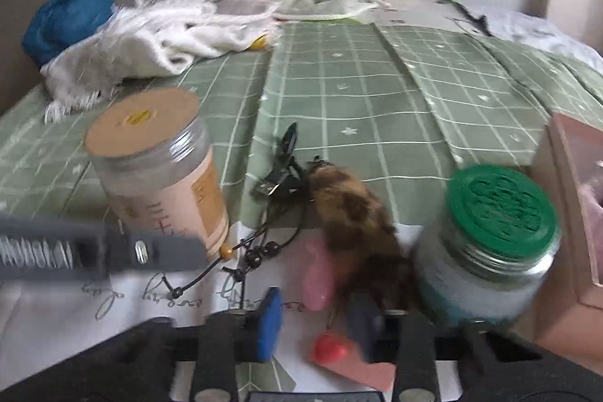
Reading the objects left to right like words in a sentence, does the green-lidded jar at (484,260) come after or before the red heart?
after
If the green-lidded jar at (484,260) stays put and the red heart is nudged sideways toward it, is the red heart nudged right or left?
right
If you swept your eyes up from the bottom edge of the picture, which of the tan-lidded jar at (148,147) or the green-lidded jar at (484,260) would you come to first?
the green-lidded jar
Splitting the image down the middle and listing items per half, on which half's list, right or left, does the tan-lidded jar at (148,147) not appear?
right
